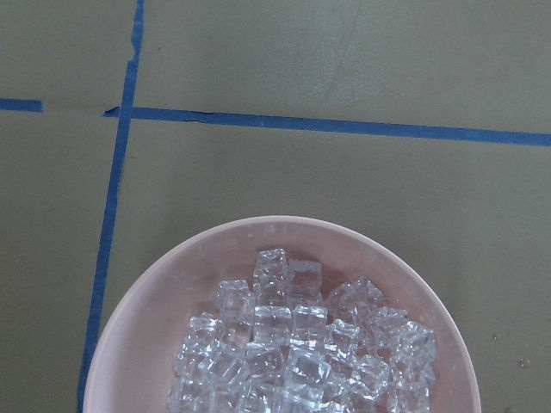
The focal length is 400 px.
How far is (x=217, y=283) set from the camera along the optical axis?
0.28 m

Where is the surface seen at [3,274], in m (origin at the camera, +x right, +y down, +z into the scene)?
(-0.219, 0.056, 0.318)

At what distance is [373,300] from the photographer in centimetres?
25.8

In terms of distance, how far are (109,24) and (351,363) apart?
33.4 cm

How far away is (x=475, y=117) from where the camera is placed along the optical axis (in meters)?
0.32

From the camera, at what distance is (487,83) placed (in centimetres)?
32.7

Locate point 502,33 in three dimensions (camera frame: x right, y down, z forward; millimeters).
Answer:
(189, -144, 332)

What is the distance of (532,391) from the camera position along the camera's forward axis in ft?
0.96

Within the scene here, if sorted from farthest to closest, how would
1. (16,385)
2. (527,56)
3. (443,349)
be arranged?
(527,56)
(16,385)
(443,349)

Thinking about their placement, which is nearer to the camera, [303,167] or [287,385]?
[287,385]

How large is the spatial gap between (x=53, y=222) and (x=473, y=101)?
35.6 cm

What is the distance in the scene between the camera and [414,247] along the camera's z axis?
310 millimetres

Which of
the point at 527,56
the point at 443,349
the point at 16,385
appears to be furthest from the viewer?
the point at 527,56

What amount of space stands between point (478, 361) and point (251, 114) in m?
0.26

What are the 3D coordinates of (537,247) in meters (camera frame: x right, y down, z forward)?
(0.202, 0.033, 0.307)

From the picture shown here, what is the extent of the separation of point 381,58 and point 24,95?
0.999 feet

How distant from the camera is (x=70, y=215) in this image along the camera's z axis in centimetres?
32.3

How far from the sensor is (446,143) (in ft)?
1.05

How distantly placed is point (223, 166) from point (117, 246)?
10.6 centimetres

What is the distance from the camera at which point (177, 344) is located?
0.27 metres

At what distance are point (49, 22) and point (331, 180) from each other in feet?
0.93

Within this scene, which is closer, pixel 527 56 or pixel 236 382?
pixel 236 382

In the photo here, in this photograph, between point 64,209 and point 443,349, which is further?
point 64,209
